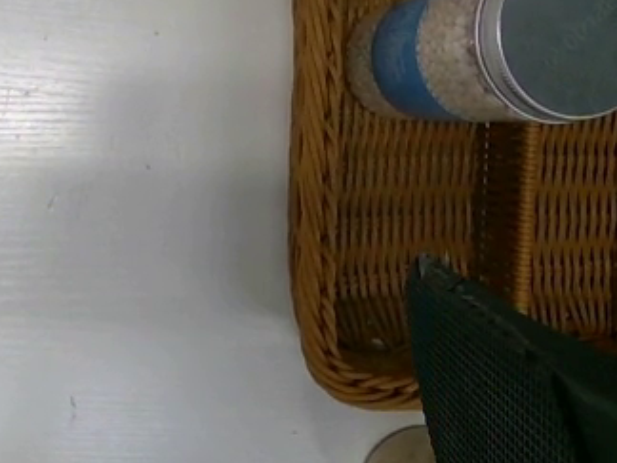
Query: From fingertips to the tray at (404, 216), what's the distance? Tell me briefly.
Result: About 10.2in straight-line.
